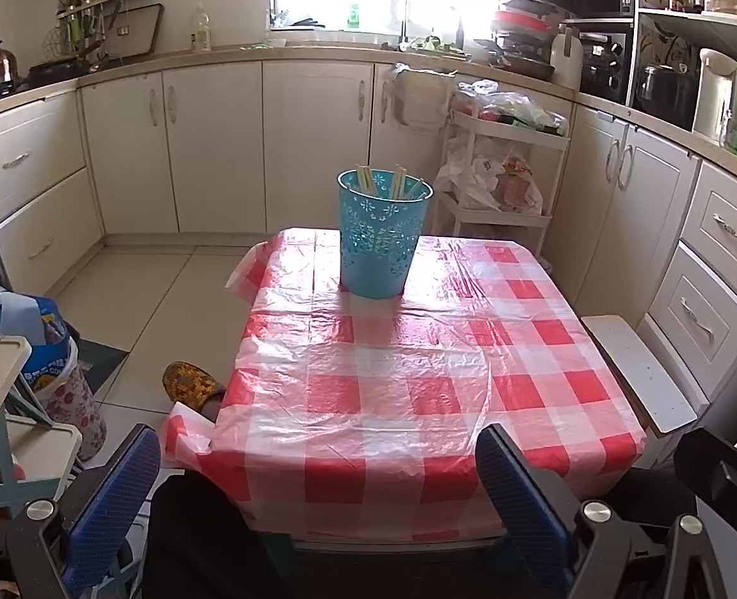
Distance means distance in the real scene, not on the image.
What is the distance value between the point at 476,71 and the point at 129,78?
3.950 ft

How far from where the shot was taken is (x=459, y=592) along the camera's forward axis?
575 mm

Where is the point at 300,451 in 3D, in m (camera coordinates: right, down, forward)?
(-0.060, 0.139, 0.337)

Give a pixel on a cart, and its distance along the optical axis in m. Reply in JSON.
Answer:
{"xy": [504, 218], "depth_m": 1.184}

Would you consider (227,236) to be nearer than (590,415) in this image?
No

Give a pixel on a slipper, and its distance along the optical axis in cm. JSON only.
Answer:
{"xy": [191, 385], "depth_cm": 80.6}

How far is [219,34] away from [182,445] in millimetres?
1799

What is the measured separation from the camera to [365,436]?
1.194 feet

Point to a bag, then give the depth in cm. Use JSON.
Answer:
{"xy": [45, 350], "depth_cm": 52.2}

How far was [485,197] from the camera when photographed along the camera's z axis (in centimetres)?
115.1

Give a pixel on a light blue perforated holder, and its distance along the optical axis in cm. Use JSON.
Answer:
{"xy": [380, 239], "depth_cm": 50.6}

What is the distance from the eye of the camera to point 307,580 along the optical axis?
57.1 cm

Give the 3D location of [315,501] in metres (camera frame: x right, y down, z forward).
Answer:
(-0.046, 0.193, 0.338)

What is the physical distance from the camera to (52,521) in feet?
0.167

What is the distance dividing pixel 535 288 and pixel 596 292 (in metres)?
0.671

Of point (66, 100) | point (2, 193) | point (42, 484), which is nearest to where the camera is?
point (42, 484)

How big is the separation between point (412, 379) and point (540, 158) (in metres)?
1.153

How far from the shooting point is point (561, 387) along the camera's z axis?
448 mm

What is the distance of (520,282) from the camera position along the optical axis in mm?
651

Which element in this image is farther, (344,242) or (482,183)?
(482,183)

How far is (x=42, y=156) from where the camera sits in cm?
91.7
